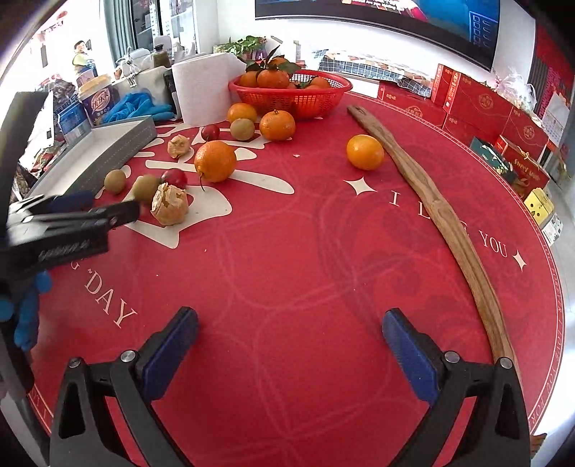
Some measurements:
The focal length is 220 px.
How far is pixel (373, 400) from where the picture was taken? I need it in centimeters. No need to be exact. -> I'd estimate 8 centimeters.
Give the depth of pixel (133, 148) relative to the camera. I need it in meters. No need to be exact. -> Maybe 0.21 meters.
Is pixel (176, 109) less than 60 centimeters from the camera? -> yes
